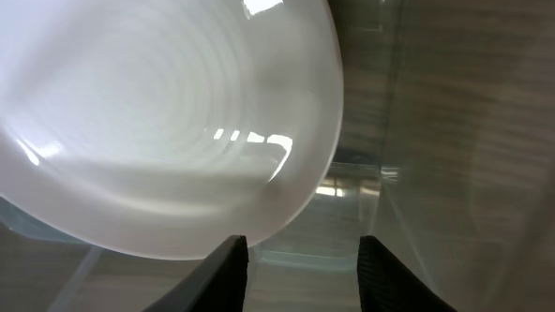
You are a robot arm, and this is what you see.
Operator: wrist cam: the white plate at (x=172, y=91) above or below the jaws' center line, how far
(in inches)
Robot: up: 1.3 inches
